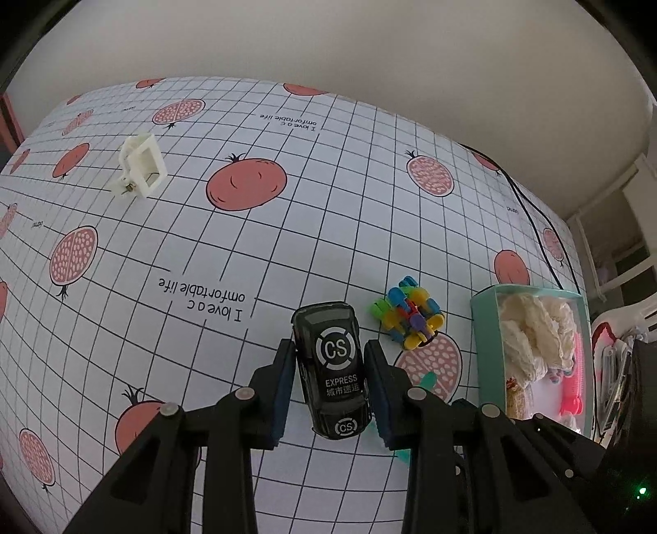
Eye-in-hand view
gripper aperture needed for the multicoloured plastic block toy? Give it in cm. Tell me briefly. -> It measures about 3.6 centimetres.
Which one is more in the foreground, the multicoloured plastic block toy or the black toy car? Tell me briefly. -> That's the black toy car.
What is the distance between the camera and the teal box? Give it in cm. Tell me briefly. -> 18.0 centimetres.
